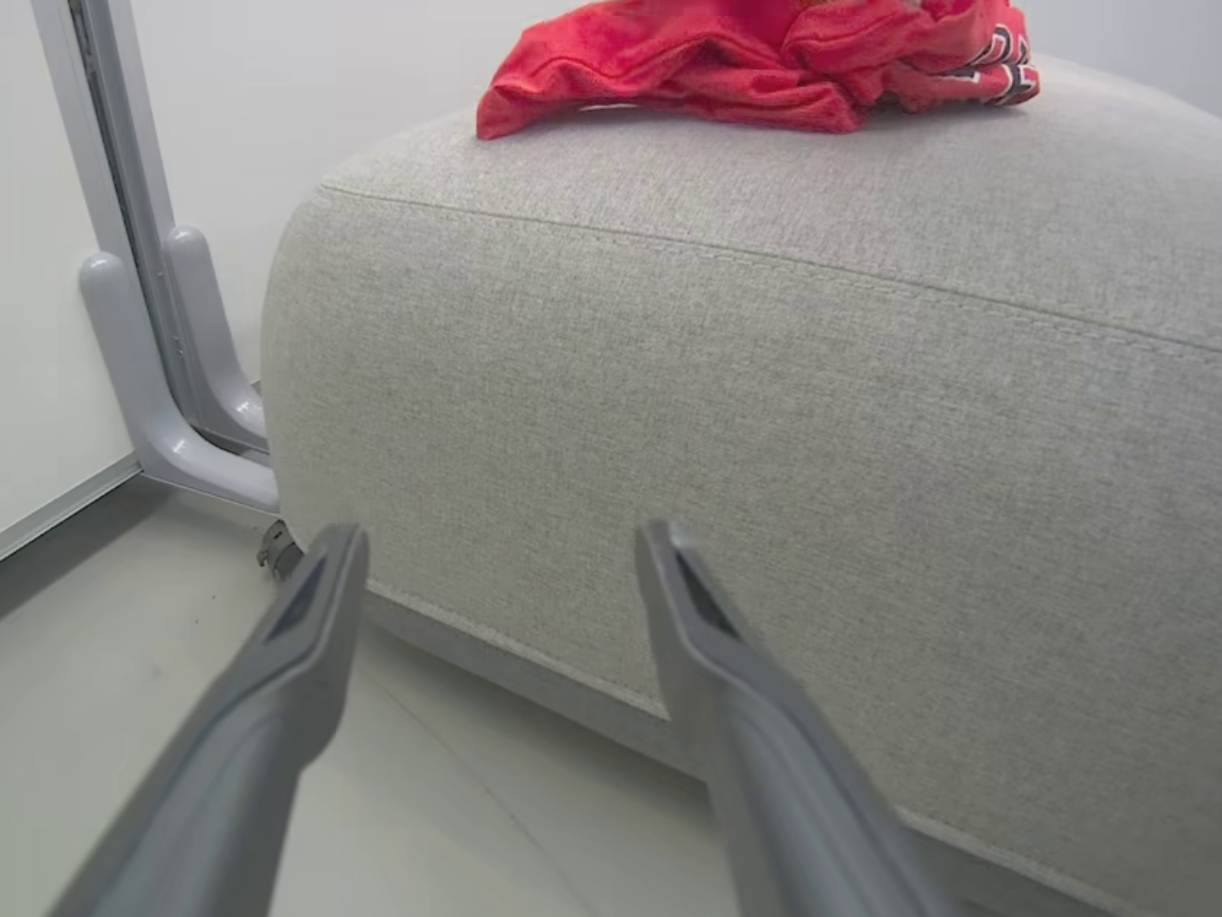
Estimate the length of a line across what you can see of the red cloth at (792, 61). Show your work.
True size ≈ 24.1 cm
Endpoints: (502, 66), (1029, 58)
Apparent size = sqrt((1029 - 502)^2 + (66 - 58)^2) = 527 px
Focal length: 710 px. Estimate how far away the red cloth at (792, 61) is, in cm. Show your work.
Depth = focal length * true size / apparent size = 710 * 24.1 / 527 = 32.5 cm
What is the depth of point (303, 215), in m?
0.363
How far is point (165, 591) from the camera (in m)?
0.587
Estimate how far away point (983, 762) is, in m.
0.271
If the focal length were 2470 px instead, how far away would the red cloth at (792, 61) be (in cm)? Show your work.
Depth = focal length * true size / apparent size = 2470 * 24.1 / 527 = 113.0 cm
